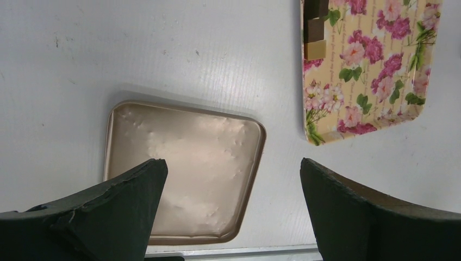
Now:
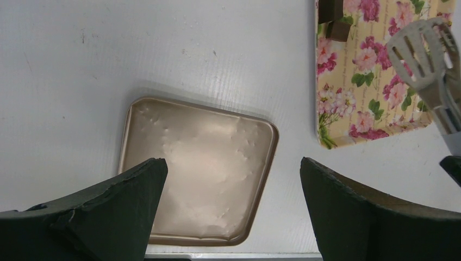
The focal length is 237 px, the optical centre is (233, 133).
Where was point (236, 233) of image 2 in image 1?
[226, 230]
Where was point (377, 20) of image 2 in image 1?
[364, 13]
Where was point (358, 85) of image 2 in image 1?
[346, 80]
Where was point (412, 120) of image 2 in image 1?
[400, 113]
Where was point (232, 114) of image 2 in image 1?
[218, 115]
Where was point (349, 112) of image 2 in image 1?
[337, 108]
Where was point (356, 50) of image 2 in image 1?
[344, 45]
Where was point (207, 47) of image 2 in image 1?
[189, 46]
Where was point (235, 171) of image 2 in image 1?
[223, 170]
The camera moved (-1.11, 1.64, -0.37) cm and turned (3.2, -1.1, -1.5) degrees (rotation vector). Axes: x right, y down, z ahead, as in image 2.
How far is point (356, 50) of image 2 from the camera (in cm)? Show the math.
In image 1: (344, 45)
Lens distortion: small
Without the rotation = (344, 45) rotated by (-3.2, 1.1, 1.5) degrees = (350, 62)
Shift in y = 62 − 50 = 12 px
Pixels from centre = 62 − 133 = -71 px
Depth = (focal length × move down − pixels from centre × move ahead) ÷ shift = (237 × 1.64 − (-71) × (-0.37)) ÷ 12 = (388.68 − 26.27) ÷ 12 = 362.41 ÷ 12 = 30.2 cm
